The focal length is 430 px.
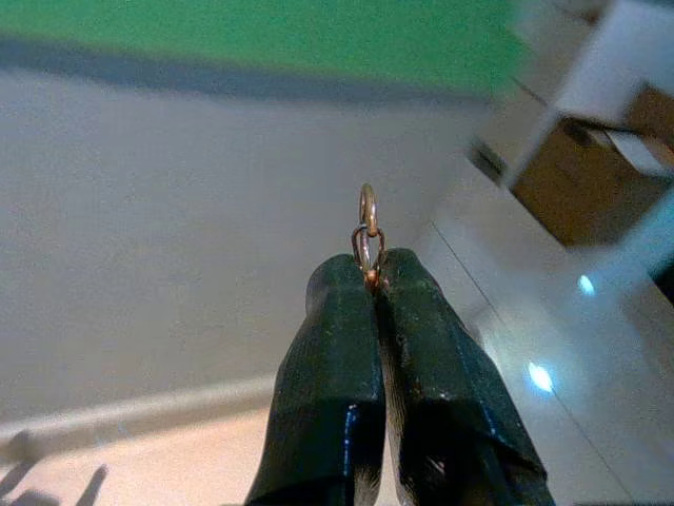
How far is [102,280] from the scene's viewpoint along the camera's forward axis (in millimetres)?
491

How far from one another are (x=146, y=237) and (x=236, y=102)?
7.26 inches

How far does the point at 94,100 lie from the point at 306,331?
1.191 ft

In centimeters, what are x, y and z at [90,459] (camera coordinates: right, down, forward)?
(-41.0, 35.2, 71.5)

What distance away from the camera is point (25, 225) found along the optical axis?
41.0cm

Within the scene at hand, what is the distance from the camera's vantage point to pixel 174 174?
16.57 inches

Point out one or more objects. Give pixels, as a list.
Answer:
- small coppery metal key ring [367, 233]

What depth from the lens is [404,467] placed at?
64 millimetres

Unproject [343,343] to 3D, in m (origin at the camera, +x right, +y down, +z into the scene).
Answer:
(0.001, 0.014, 0.063)

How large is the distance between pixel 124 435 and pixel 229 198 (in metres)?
0.520

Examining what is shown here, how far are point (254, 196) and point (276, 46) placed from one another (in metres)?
0.163

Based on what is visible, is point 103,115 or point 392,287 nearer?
point 392,287

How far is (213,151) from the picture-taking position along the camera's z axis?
0.416 meters

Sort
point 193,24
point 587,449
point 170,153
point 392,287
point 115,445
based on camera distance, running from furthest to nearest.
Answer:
point 587,449 > point 115,445 > point 170,153 > point 193,24 > point 392,287

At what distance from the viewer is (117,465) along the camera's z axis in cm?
71.8

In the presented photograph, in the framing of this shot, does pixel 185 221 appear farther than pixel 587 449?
No

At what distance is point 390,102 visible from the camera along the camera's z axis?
44.2 centimetres

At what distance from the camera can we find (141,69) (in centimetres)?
34.1
